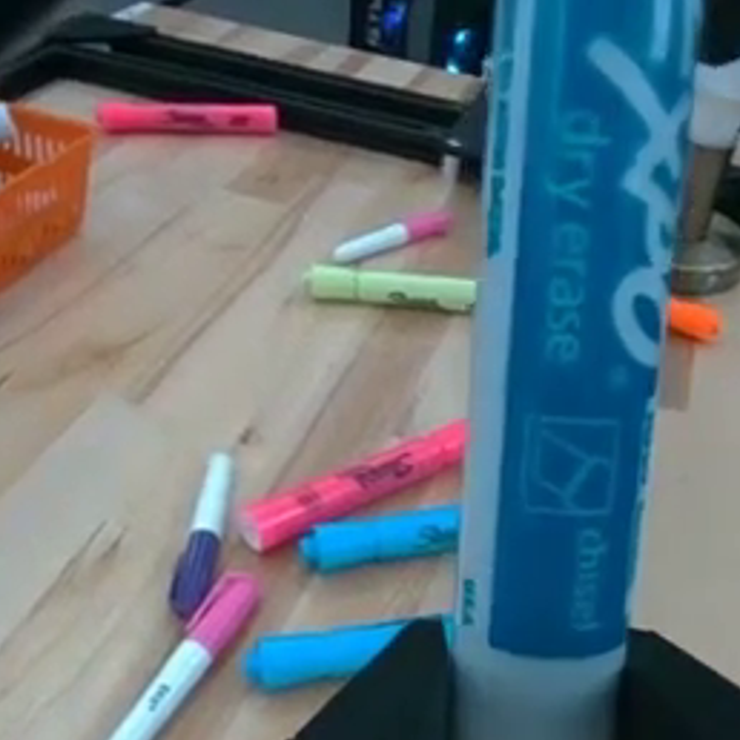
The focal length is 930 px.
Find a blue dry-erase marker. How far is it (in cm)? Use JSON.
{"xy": [592, 50], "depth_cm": 7.8}
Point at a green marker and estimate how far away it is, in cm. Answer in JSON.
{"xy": [337, 285], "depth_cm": 50.3}
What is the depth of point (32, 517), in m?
0.367
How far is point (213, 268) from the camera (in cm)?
51.8
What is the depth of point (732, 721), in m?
0.079
